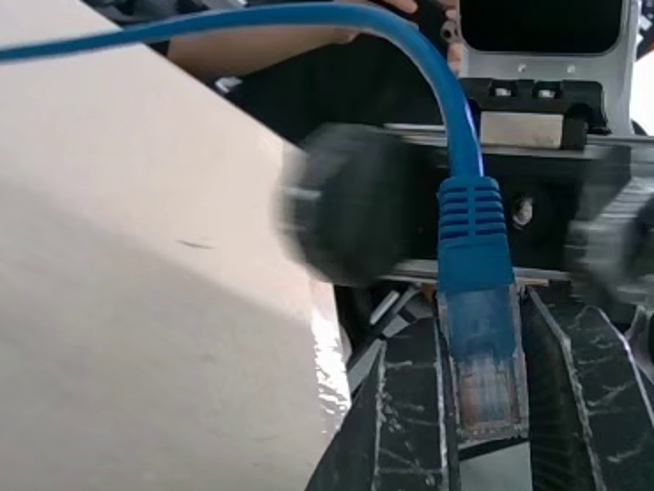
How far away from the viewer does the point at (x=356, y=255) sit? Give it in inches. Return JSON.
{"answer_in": 5.5}
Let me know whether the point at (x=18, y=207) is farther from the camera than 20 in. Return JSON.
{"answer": false}
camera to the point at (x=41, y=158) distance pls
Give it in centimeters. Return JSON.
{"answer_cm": 39.4}
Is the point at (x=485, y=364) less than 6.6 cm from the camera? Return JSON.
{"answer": false}
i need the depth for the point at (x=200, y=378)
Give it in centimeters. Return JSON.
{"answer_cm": 32.2}
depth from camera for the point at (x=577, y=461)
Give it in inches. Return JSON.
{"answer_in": 2.4}
